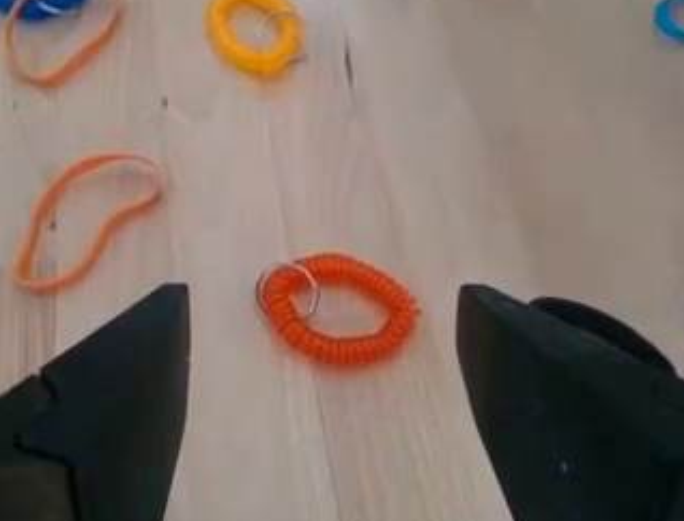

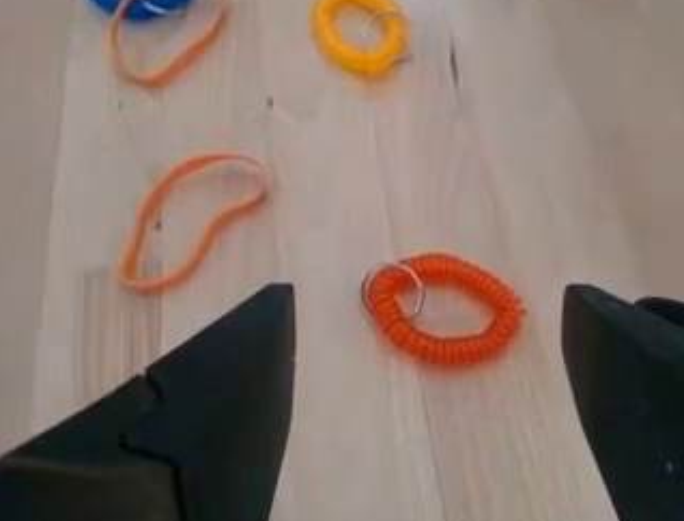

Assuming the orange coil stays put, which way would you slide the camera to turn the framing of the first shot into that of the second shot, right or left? left
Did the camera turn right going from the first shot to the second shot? no
